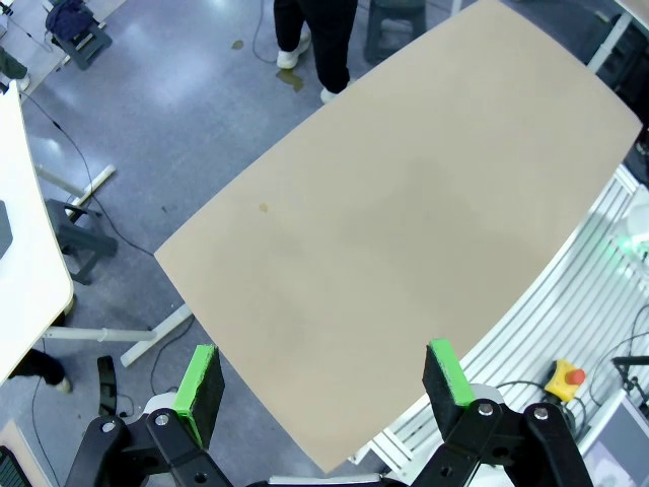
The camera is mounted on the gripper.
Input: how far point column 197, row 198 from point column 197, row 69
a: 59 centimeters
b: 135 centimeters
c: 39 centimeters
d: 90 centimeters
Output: d
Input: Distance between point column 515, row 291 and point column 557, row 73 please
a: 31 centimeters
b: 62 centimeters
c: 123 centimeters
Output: b
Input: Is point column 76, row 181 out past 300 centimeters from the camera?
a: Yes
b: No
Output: b
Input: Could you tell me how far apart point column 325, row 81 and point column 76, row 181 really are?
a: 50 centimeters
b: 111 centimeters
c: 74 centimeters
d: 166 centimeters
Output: d
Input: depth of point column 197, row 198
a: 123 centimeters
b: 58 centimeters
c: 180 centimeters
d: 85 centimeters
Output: c
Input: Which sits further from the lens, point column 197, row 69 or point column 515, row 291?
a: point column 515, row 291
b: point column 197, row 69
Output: b
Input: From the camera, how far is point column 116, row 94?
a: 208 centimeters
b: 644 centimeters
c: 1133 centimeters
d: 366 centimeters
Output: a
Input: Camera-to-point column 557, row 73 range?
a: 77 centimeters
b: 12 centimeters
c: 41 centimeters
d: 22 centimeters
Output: a
